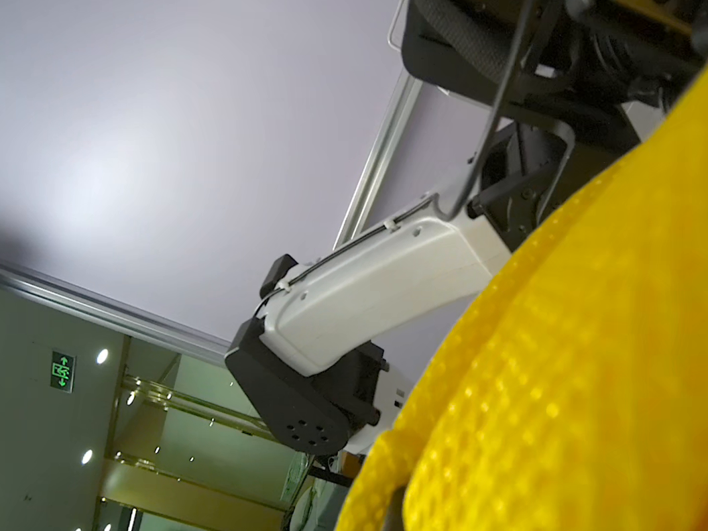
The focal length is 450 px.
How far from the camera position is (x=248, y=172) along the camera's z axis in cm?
68.3

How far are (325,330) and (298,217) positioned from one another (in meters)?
0.412

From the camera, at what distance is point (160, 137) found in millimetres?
683

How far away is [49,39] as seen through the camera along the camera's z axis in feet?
2.117

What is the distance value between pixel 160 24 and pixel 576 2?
0.623m

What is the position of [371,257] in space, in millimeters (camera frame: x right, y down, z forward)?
(13, -5, 273)

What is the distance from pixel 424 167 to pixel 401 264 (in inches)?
15.54

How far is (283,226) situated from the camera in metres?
0.717

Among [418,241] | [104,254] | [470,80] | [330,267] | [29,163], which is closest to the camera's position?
[470,80]

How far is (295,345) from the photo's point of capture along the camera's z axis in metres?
0.325

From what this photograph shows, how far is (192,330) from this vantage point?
83.9cm

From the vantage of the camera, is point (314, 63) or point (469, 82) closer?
point (469, 82)

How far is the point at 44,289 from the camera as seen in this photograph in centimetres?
82.3

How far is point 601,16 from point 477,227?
13.0 cm

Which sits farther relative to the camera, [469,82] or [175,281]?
[175,281]

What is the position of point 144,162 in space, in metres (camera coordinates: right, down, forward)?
(-0.293, -0.140, 0.706)

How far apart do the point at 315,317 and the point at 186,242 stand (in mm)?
512

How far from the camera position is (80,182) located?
73.8cm

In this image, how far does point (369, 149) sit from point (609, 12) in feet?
1.768

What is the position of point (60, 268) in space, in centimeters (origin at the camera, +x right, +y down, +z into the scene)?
(-46.4, 0.3, 82.0)

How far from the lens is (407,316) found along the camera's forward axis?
28.8 centimetres

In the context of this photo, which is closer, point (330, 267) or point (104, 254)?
point (330, 267)

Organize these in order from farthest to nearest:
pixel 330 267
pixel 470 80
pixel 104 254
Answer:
pixel 104 254 → pixel 330 267 → pixel 470 80
